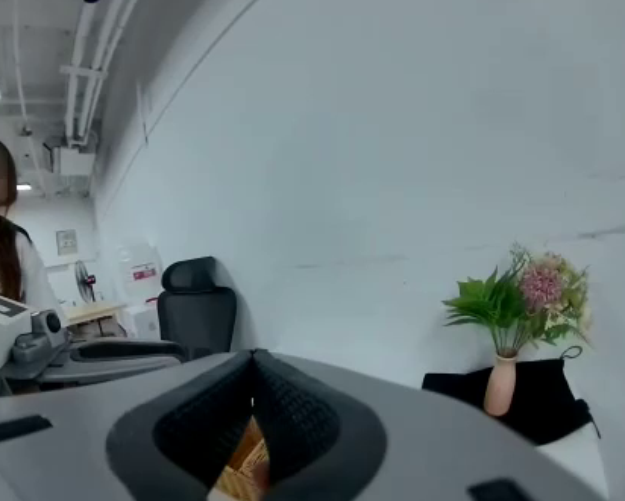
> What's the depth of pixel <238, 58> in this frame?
723 mm
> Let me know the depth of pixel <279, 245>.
772 mm
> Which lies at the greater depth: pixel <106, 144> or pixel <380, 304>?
pixel <106, 144>
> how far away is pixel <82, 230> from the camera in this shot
3197 mm
